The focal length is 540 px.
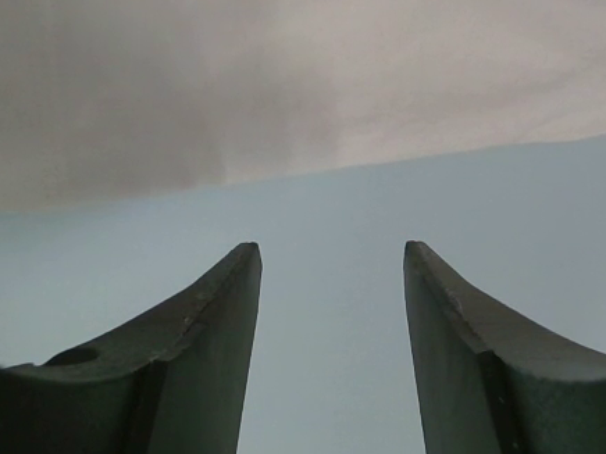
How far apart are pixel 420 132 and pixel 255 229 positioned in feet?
0.225

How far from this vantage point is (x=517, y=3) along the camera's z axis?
0.181 meters

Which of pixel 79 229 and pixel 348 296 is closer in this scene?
pixel 79 229

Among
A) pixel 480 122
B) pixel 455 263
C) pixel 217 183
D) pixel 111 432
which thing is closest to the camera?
pixel 111 432

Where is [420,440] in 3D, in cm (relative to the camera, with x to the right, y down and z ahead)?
(7.0, 12.6, 32.2)

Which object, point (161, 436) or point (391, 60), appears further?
point (391, 60)

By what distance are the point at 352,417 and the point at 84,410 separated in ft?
0.777

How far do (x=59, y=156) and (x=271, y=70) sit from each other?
63mm

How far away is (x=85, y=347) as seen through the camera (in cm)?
8.1

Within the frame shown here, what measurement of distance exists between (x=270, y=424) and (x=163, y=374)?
186 mm

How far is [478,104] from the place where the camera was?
0.644 feet

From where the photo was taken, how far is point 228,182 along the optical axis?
171 mm

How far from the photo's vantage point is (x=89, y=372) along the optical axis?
6.5 cm

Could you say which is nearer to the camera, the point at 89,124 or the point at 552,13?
the point at 89,124

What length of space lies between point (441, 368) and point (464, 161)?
13.3cm

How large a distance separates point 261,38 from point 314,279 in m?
0.098

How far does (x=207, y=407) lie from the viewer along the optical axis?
0.304ft

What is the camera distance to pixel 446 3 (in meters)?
0.170

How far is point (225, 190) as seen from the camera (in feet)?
0.580

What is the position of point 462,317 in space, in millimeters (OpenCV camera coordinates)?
(27, 15, 91)

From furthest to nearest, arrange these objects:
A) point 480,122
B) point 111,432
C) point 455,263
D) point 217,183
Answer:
point 455,263 → point 480,122 → point 217,183 → point 111,432

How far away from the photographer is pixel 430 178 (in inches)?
8.32

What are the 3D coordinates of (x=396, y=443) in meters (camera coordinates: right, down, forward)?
(0.053, 0.120, 0.304)
